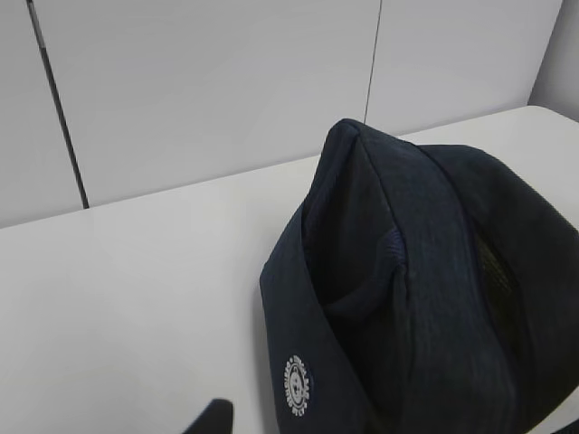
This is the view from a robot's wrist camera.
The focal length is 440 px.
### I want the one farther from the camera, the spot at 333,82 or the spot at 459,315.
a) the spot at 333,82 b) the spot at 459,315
a

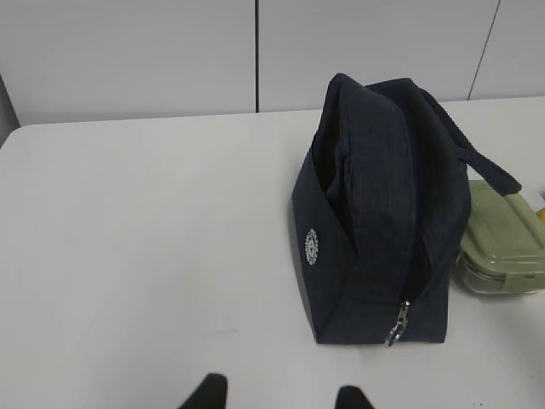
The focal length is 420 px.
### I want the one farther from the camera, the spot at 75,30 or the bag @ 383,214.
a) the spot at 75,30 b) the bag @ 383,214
a

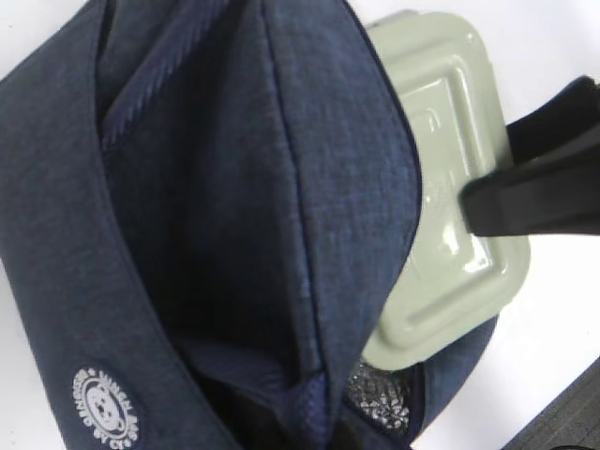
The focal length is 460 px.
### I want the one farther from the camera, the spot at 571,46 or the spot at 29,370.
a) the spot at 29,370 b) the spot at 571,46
b

